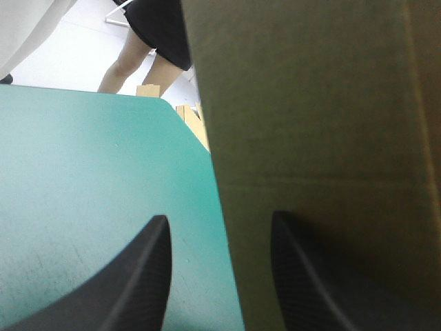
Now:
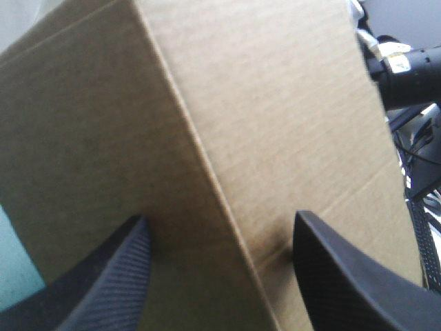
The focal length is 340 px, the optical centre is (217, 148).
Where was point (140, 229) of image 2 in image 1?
on the gripper
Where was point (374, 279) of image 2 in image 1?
on the gripper
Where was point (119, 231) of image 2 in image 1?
on the gripper
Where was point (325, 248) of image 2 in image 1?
on the gripper
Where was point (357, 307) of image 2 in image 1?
on the gripper
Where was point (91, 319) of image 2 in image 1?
on the gripper
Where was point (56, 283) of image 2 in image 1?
on the gripper
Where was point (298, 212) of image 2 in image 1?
on the gripper
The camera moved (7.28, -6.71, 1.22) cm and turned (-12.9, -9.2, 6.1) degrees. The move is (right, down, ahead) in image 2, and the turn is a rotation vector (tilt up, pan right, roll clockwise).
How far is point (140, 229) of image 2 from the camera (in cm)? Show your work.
Match in image 1: it moves with the camera, so can't triangulate
Depth by eye ≈ 10.7 cm
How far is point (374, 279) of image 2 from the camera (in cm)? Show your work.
Match in image 1: it moves with the camera, so can't triangulate
Depth by eye ≈ 7.5 cm
